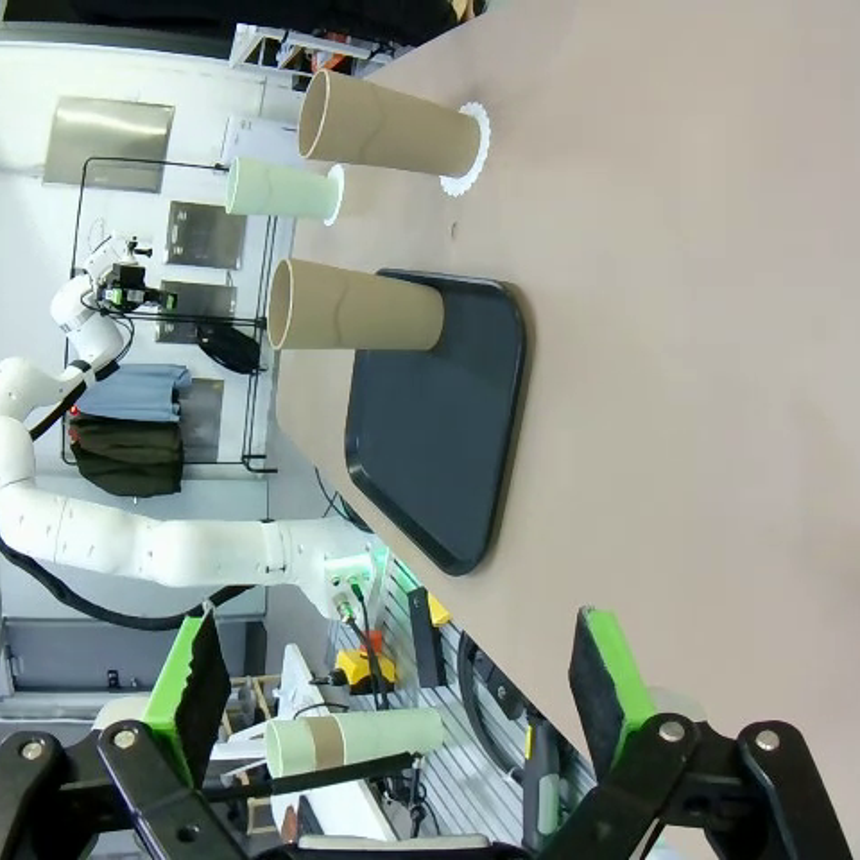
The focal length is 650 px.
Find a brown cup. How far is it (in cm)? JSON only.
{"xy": [323, 305], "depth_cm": 55.9}
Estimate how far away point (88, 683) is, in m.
4.73
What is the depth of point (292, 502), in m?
4.16
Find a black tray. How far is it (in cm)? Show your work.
Pixel: (430, 416)
Edges: (413, 539), (452, 277)
Size in pixels = √((452 − 413)² + (539 − 277)²) = 265 px
Physical size ≈ 26.3 cm
Depth = focal length × physical size / size in pixels = 650 × 26.3 / 265 = 64.5 cm
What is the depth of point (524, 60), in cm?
49.3
